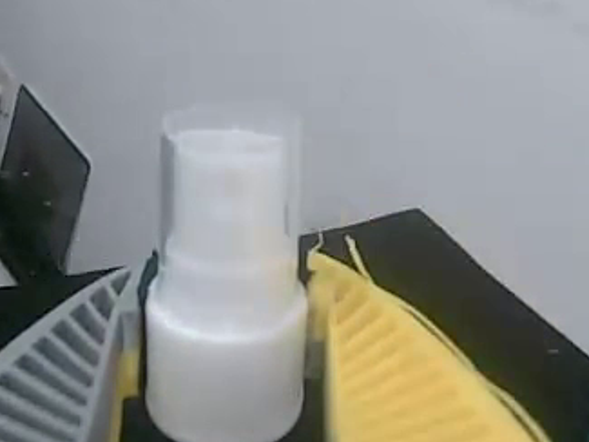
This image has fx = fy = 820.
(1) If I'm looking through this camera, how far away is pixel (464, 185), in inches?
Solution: 29.8
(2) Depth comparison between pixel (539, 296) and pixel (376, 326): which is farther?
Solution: pixel (539, 296)
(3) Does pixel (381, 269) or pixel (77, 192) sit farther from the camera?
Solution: pixel (77, 192)
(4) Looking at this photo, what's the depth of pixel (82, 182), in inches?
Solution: 50.4
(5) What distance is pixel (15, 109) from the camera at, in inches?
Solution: 56.1
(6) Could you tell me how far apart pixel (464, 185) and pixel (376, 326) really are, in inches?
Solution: 26.0
